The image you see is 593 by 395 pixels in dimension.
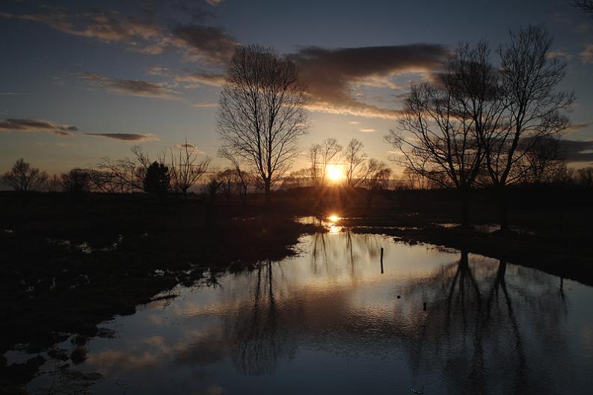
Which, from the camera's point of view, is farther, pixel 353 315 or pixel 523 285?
pixel 523 285

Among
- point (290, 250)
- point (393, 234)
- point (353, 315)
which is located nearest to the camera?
point (353, 315)

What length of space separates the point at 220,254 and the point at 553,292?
1557cm

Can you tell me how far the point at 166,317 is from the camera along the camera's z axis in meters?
10.9

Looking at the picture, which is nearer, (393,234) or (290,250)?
(290,250)

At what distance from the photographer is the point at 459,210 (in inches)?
2458

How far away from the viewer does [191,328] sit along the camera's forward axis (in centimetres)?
1005

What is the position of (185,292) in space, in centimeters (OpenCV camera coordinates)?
(-418, 357, 1339)

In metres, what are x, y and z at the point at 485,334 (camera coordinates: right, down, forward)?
(5.04, 3.65, 9.51)

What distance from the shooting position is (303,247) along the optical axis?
2494cm

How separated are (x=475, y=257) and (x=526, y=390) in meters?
14.7

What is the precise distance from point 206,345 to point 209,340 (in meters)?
0.28

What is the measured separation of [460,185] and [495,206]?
36918mm

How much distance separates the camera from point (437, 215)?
53.3m

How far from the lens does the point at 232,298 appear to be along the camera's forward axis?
12906 mm

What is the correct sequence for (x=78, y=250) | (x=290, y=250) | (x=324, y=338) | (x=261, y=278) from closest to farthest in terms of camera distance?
(x=324, y=338) → (x=261, y=278) → (x=78, y=250) → (x=290, y=250)

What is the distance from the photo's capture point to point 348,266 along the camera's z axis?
18688 mm

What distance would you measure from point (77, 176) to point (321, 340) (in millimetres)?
47912

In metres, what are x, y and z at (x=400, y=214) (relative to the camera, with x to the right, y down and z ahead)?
(16.70, 2.70, 57.41)

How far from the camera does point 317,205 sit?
77000 millimetres

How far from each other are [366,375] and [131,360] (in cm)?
527

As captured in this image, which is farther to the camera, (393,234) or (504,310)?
(393,234)

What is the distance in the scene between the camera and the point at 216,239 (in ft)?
81.1
